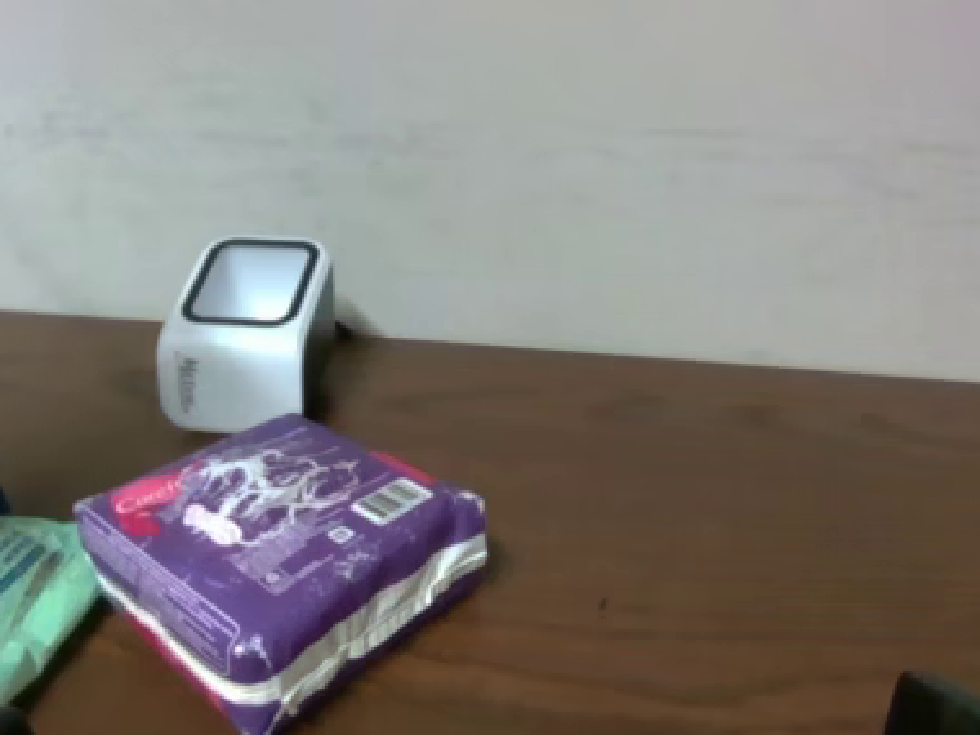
The width of the purple pack is 118 mm.
Taking depth into account, the purple pack at (284, 545) and the white barcode scanner at (246, 344) are 192 mm apart.
Of the white barcode scanner and the purple pack, the lower depth value goes to the purple pack.
